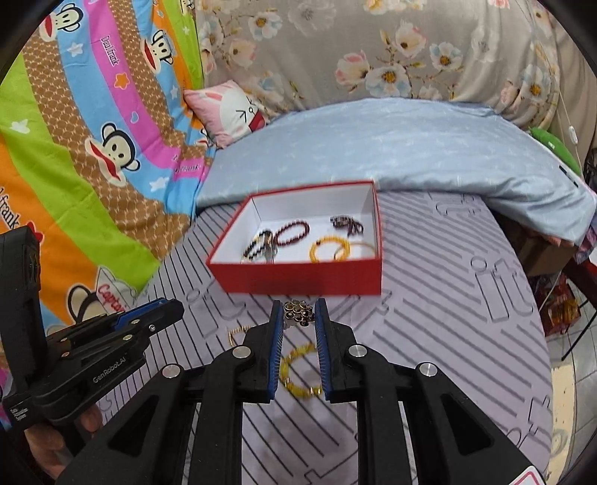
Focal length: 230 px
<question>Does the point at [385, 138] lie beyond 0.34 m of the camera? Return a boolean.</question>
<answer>true</answer>
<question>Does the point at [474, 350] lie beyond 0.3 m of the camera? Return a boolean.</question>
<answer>false</answer>
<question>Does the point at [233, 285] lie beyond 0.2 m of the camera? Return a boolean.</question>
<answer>true</answer>
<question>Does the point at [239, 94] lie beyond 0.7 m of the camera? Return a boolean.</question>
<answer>true</answer>
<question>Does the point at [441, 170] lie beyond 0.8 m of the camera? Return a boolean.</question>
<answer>false</answer>
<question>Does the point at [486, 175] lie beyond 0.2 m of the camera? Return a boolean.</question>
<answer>true</answer>
